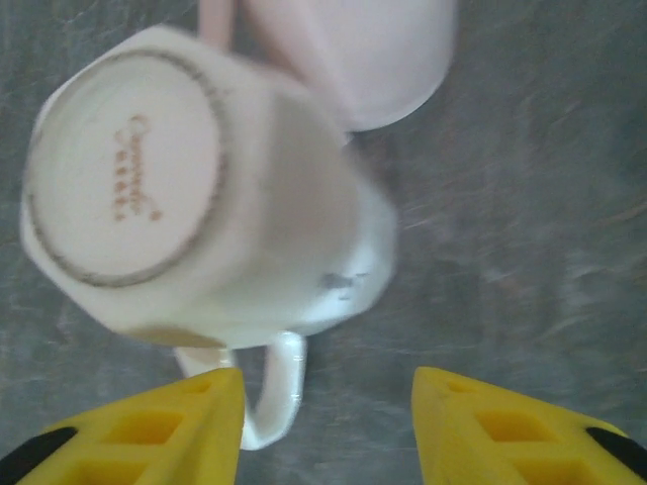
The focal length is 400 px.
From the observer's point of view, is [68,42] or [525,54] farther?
[68,42]

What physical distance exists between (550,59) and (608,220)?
0.07 meters

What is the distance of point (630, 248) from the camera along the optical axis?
14.8cm

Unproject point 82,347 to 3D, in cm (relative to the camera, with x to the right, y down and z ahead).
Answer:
(-12.8, 5.7, 20.5)

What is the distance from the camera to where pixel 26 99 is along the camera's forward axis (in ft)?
0.78

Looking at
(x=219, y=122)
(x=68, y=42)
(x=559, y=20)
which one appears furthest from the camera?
(x=68, y=42)

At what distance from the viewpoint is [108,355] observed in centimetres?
20.0

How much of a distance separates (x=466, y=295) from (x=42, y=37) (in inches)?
11.27

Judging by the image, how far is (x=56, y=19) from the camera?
0.24 m

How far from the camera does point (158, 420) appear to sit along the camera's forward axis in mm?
71

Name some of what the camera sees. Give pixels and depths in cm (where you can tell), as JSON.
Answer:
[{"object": "pale pink mug", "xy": [354, 51], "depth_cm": 12.8}, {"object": "white mug", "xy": [192, 192]}]

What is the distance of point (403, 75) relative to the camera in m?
0.15

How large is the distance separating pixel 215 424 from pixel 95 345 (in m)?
0.17

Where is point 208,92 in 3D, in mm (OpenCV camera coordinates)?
(-23, -28, 75)

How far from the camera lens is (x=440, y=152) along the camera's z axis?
0.17m

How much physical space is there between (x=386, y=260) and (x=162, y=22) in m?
0.18

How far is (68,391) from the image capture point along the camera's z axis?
204 mm

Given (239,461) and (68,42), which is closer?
(239,461)
